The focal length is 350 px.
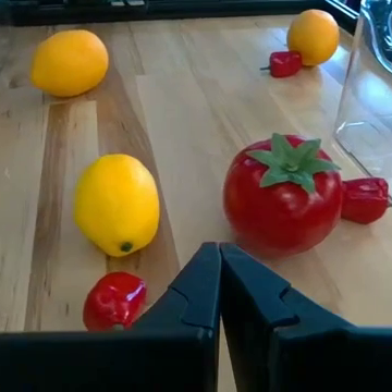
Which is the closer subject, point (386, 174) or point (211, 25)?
point (386, 174)

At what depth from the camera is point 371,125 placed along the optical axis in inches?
13.35

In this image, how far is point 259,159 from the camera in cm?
19.6

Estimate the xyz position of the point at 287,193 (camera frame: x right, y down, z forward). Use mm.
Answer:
(48, -1, 184)

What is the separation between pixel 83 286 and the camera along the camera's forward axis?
202 millimetres

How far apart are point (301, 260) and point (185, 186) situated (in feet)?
0.32

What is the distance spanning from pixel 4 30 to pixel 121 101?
10.04 inches

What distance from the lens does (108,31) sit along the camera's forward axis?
1.584 feet

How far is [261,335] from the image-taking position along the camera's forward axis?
6.4 cm

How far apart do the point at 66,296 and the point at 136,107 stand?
0.678ft

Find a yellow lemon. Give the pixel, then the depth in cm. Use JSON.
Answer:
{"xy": [117, 204], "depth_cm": 19.6}

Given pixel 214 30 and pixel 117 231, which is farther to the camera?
pixel 214 30

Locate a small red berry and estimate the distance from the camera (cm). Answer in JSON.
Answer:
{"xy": [112, 300], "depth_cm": 17.5}

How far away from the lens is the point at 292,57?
39.7 centimetres

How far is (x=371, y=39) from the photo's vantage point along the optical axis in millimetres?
270

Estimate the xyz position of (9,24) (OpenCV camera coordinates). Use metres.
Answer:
(-0.258, -0.237, 0.483)

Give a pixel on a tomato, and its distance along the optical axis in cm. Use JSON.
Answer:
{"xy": [282, 196], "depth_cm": 18.4}

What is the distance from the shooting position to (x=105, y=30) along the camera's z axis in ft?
1.60

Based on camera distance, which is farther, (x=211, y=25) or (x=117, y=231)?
(x=211, y=25)

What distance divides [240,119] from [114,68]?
16.9 centimetres
